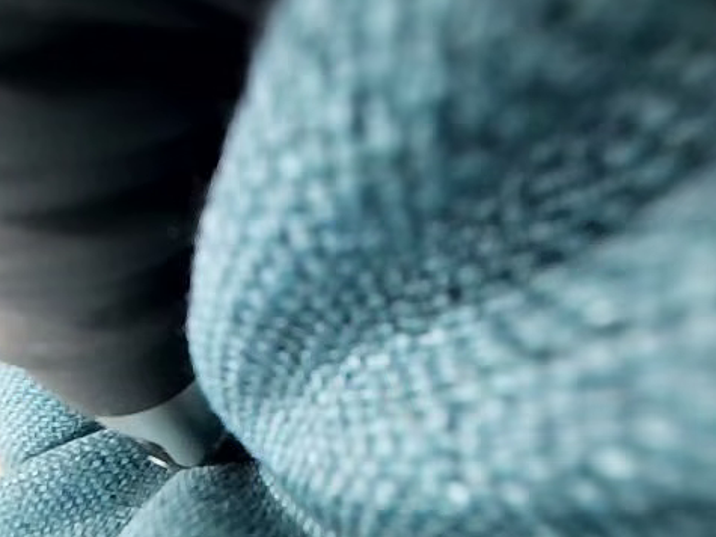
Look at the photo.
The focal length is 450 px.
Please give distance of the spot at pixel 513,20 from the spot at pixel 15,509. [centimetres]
approx. 11.1 centimetres
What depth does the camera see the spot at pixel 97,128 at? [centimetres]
approx. 4.6 centimetres
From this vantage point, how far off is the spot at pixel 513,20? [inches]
approx. 1.6 inches
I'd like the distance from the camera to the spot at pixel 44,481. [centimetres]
approx. 8.3 centimetres
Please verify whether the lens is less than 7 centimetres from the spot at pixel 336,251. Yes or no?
yes
